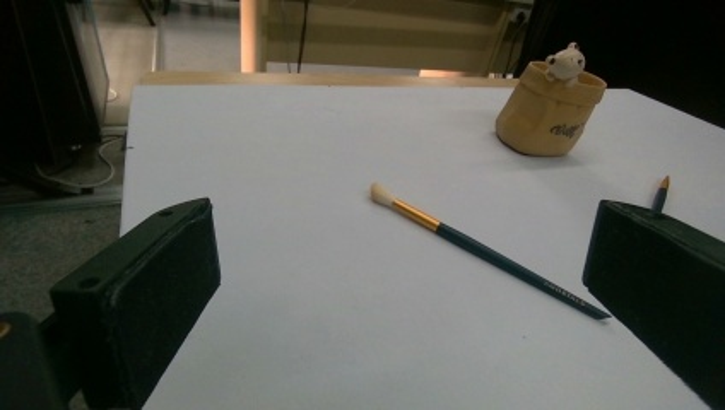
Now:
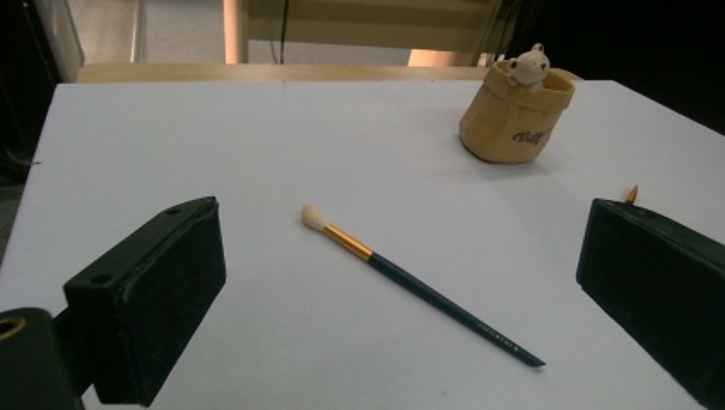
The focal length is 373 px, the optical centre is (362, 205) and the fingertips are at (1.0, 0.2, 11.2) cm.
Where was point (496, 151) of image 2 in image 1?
[534, 144]
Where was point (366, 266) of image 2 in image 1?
[434, 236]
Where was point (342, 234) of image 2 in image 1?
[410, 208]
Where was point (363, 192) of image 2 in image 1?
[419, 176]
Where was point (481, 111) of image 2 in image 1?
[518, 108]
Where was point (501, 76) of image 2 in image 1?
[538, 73]
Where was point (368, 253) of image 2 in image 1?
[436, 224]
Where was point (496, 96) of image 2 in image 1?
[534, 92]
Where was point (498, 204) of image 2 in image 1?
[542, 189]
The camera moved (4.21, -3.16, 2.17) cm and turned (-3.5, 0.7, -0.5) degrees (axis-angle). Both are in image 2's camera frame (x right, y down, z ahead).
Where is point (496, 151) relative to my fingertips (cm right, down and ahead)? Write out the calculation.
Match in image 1: (534, 144)
Lens distortion: small
With the camera's turn undone = (534, 144) rotated by (3.5, -0.7, 0.5) degrees = (531, 122)
Disparity in x = 531 − 496 = 35 px
Pixels from centre = 531 − 362 = 169 px
Depth = (focal length × move right − pixels from centre × move ahead) / disparity = (373 × 4.21 − 169 × 2.17) / 35 = (1570.33 − 366.73) / 35 = 1203.6 / 35 = 34.4 cm
Right of the camera = (x − centre x) × depth / focal length = (496 − 362) × 34.4 / 373 = 12.4 cm
Down from the camera = (y − centre y) × depth / focal length = (151 − 205) × 34.4 / 373 = -5.0 cm
From the fingertips = (right, down, depth) − fingertips = (12.4, -5.0, 34.4) − (1.0, 0.2, 11.2) = (11.4, -5.2, 23.2) cm
If I closed now, would that point be between the fingertips? no
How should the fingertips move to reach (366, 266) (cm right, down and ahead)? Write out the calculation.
Match in image 1: (434, 236)
Lens distortion: small
With the camera's turn undone = (434, 236) rotated by (3.5, -0.7, 0.5) degrees = (429, 214)
Disparity in x = 429 − 366 = 63 px
Pixels from centre = 429 − 362 = 67 px
Depth = (focal length × move right − pixels from centre × move ahead) / disparity = (373 × 4.21 − 67 × 2.17) / 63 = (1570.33 − 145.39) / 63 = 1424.94 / 63 = 22.6 cm
Right of the camera = (x − centre x) × depth / focal length = (366 − 362) × 22.6 / 373 = 0.2 cm
Down from the camera = (y − centre y) × depth / focal length = (266 − 205) × 22.6 / 373 = 3.7 cm
From the fingertips = (right, down, depth) − fingertips = (0.2, 3.7, 22.6) − (1.0, 0.2, 11.2) = (-0.8, 3.5, 11.4) cm
If I closed now, would that point be between the fingertips? no
